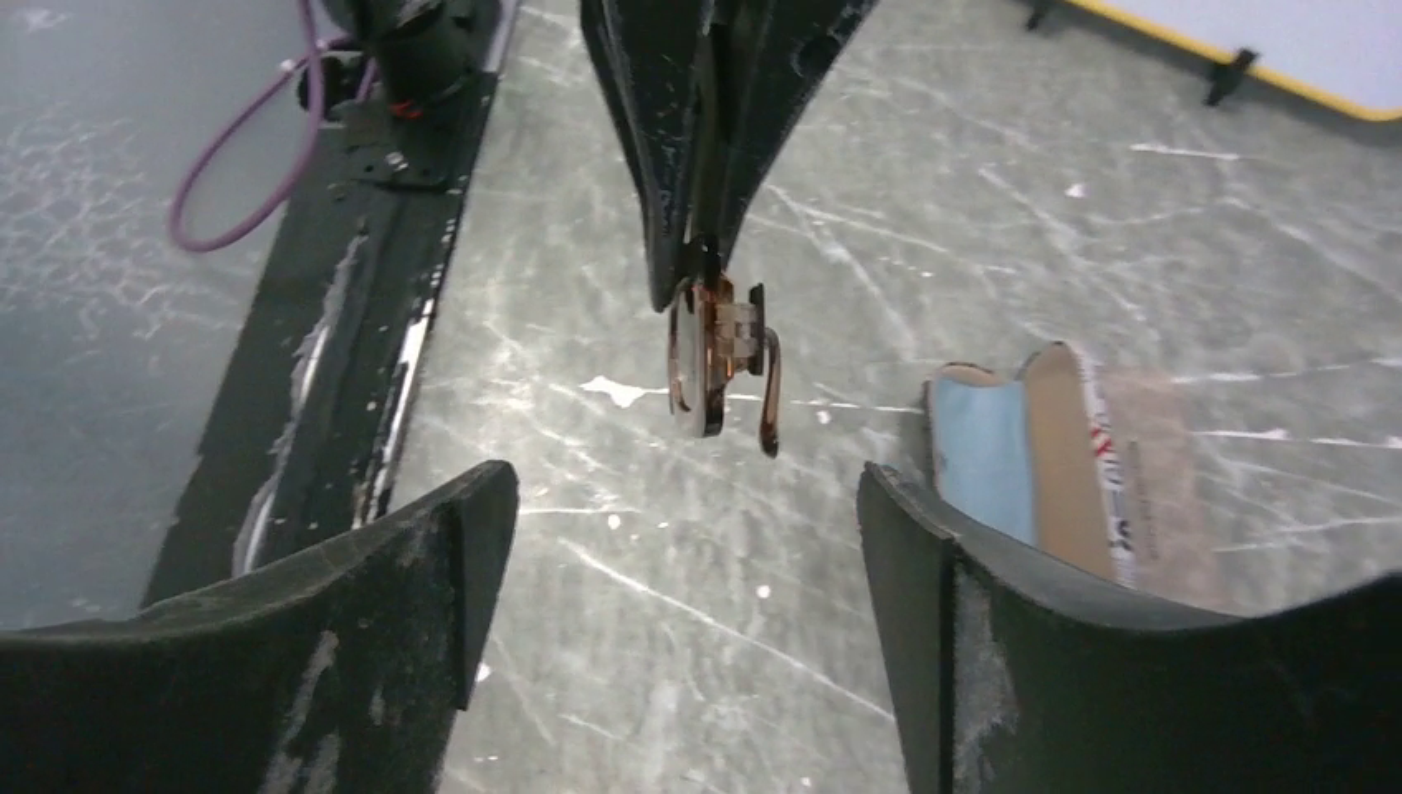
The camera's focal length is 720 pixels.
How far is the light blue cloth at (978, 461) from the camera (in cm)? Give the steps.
Actual size: about 5.5 cm
Edges: (937, 466), (1029, 457)
Size in the image = sqrt((1029 - 937)^2 + (466 - 457)^2) = 92 px
Distance from the camera = focal length * actual size / size in the image = 720 * 5.5 / 92 = 43.0 cm
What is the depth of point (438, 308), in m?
0.476
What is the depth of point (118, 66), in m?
0.552
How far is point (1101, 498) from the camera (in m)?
0.354
